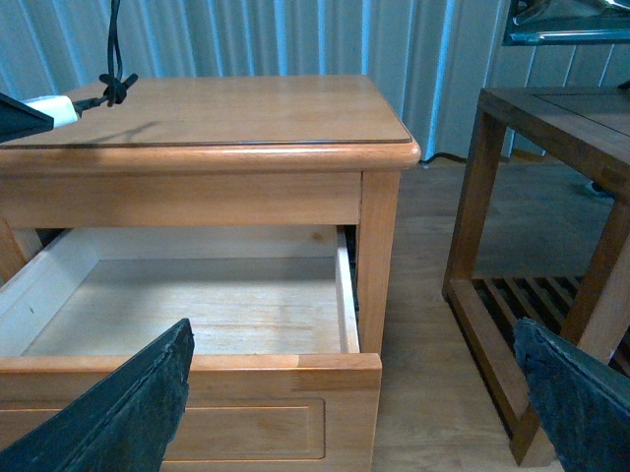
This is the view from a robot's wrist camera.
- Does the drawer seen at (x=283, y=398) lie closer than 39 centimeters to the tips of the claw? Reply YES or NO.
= YES.
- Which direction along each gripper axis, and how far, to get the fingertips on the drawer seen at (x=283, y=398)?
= 3.1 centimeters left, 16.3 centimeters down, 10.6 centimeters forward.
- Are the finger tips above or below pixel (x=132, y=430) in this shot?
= Above.
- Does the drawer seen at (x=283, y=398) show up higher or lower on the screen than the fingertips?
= Lower.
